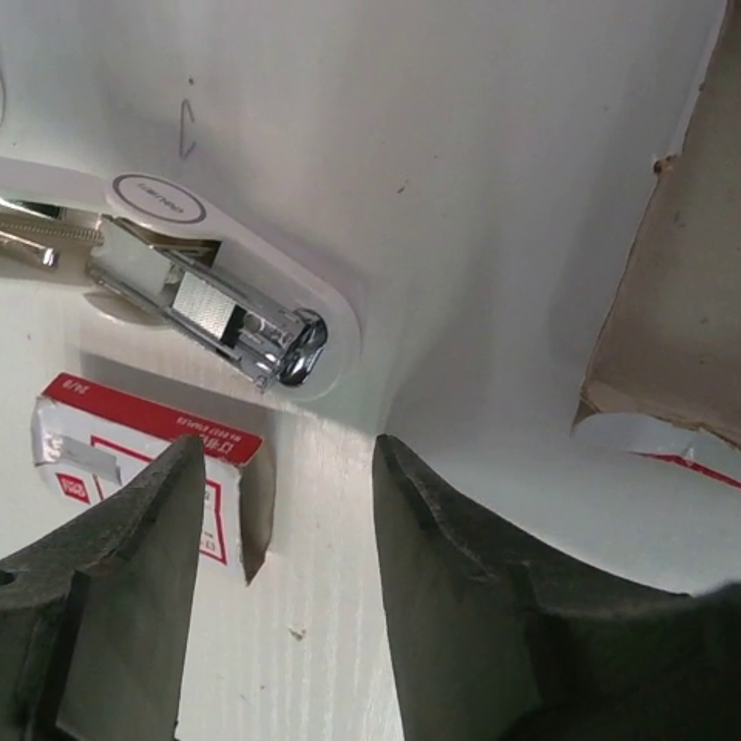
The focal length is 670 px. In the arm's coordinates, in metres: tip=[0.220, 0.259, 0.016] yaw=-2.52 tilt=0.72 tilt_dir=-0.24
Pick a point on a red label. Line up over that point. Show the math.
Red label: pixel (119, 408)
Spot straight below the gripper: (311, 427)
Offset right in the image ≈ -0.051 m
Offset up in the image ≈ -0.002 m
Image right, in the arm's axes = (cos(yaw), sin(yaw)) = (cos(-2.52), sin(-2.52)) = (-0.813, -0.582)
Image up, in the arm's axes = (-sin(yaw), cos(yaw)) = (0.582, -0.813)
Move = offset right * image right + offset up * image up = -0.051 * (-0.813, -0.582) + (-0.002) * (0.582, -0.813) = (0.040, 0.031) m
Goal = tip + move = (0.220, 0.259) + (0.040, 0.031) = (0.260, 0.290) m
Distance to move = sqrt(0.040^2 + 0.031^2) = 0.051 m
Lined up before moving (within 0.02 m)? 0.051 >= 0.02, so no
